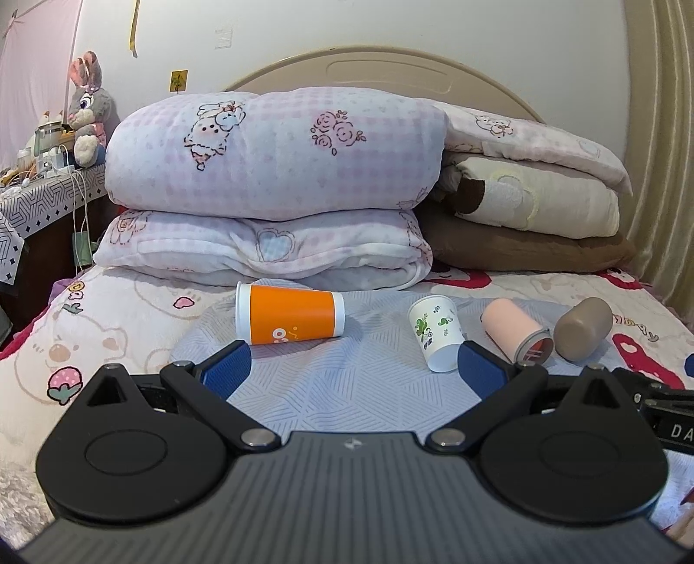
What distance is the orange paper cup @ (271, 314) from the camera at? Answer in millimeters. Answer in JSON. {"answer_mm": 385}
Planning a pinch grasp: is the orange paper cup @ (271, 314) narrower than the 130 millimeters finger gap? Answer in JSON. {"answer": true}
Can you estimate how long the orange paper cup @ (271, 314) is? Answer in millimeters. Answer in JSON. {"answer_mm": 138}
